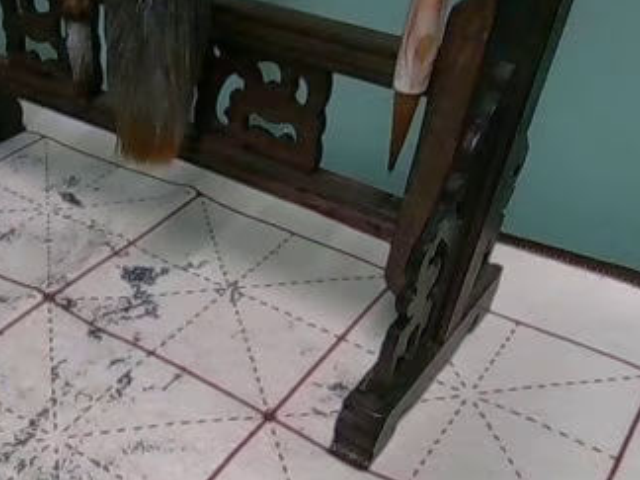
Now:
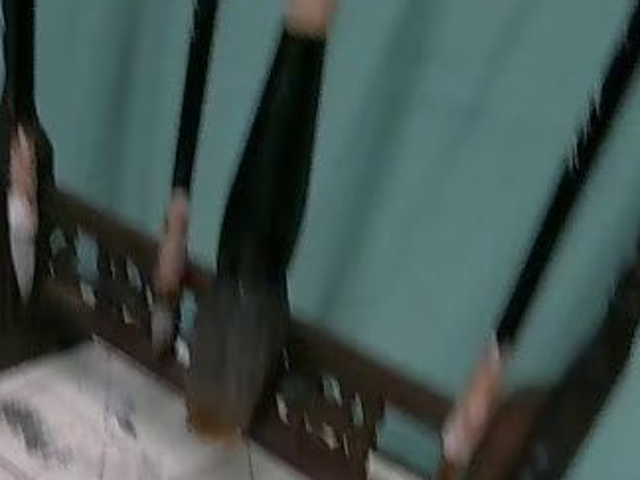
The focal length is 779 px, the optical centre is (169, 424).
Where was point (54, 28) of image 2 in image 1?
out of view
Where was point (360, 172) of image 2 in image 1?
out of view
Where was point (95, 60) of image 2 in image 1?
out of view
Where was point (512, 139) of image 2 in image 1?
out of view
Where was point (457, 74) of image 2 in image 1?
out of view
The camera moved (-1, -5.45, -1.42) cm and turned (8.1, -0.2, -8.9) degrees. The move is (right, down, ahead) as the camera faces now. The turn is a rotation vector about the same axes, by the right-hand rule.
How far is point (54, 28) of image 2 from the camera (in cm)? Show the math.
Match in image 1: out of view, so can't triangulate
Estimated depth ~ 43.1 cm
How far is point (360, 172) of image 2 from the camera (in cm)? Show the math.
Match in image 1: out of view, so can't triangulate
Estimated depth ~ 35.5 cm
